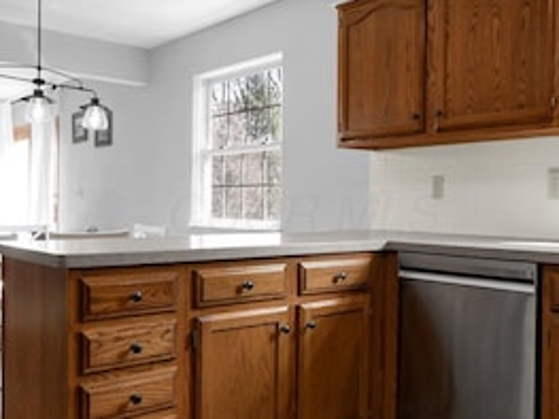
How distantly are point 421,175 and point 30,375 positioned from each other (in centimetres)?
214

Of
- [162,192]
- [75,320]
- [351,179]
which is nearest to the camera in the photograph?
[75,320]

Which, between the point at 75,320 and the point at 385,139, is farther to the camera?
the point at 385,139

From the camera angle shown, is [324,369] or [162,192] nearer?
[324,369]

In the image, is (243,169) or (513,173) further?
(243,169)

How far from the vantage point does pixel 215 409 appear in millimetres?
2129

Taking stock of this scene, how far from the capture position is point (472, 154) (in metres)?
3.11

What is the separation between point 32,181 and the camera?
8033 millimetres

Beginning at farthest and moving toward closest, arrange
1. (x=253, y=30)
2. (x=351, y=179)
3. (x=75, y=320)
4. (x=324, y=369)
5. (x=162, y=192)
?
(x=162, y=192) → (x=253, y=30) → (x=351, y=179) → (x=324, y=369) → (x=75, y=320)

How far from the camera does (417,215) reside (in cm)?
339

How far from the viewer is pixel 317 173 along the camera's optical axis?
4166mm

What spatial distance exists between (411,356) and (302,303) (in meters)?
0.55

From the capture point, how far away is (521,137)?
8.75ft

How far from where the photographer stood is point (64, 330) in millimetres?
1806

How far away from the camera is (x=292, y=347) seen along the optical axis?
2.34m

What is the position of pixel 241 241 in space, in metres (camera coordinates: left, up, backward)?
(0.13, -0.12, -2.33)

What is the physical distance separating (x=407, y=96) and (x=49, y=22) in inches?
137

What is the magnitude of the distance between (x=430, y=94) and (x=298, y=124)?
1.49 metres

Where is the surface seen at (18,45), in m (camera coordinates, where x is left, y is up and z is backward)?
(2.12, 1.33, -5.33)

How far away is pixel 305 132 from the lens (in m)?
4.26

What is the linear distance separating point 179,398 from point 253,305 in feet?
1.29

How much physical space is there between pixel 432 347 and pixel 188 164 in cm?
343

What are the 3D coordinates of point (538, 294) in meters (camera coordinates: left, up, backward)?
(-0.88, -0.29, -2.14)
